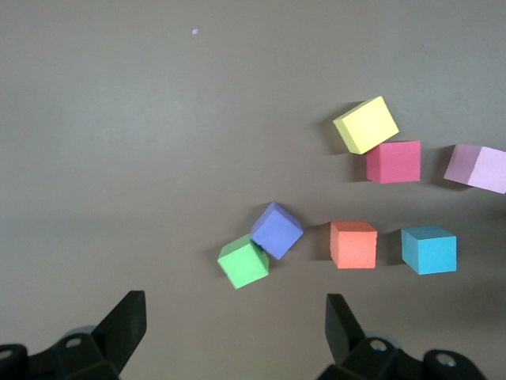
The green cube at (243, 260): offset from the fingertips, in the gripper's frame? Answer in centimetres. 1.0 centimetres to the left, then 7.3 centimetres down, then 31.9 centimetres forward.
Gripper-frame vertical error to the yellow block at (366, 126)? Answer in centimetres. 13.5 centimetres up.
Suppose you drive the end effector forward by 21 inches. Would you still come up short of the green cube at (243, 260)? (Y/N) N.
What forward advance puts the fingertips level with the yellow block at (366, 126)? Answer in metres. 0.296 metres.
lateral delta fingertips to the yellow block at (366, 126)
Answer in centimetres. 17.2 centimetres to the right.
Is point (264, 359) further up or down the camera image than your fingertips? Down.
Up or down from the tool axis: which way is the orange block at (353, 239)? Down.
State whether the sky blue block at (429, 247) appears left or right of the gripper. Right.
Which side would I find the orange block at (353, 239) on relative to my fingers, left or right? Right.
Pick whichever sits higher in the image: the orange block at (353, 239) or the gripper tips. The orange block at (353, 239).
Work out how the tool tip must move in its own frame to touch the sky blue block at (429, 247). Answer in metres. 0.283 metres to the right, then 0.050 metres down, then 0.310 metres forward.
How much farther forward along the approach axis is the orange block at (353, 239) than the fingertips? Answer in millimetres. 313 millimetres.
